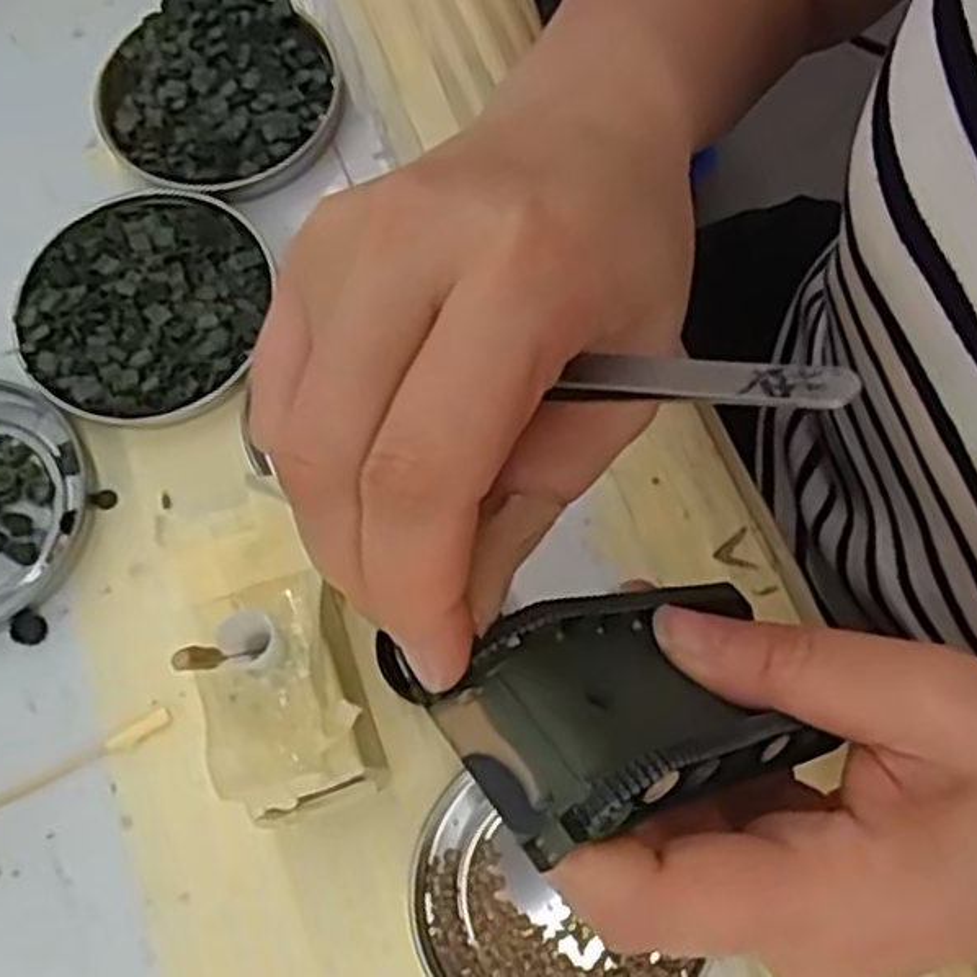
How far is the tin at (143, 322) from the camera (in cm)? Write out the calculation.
Opposite edges: (14, 304), (269, 304)
Real size ~ 7.9 cm
Size in pixels = 269 - 14 = 255 px
Focal length ~ 1020 px
Distance = focal length * real size / size in pixels = 1020 * 7.9 / 255 = 31.6 cm
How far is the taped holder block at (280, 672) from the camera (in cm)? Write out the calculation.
Opposite edges: (256, 480), (358, 786)
Real size ~ 8.5 cm
Size in pixels = sqrt((358 - 256)**2 + (786 - 480)**2) = 323 px
Distance = focal length * real size / size in pixels = 1020 * 8.5 / 323 = 26.8 cm
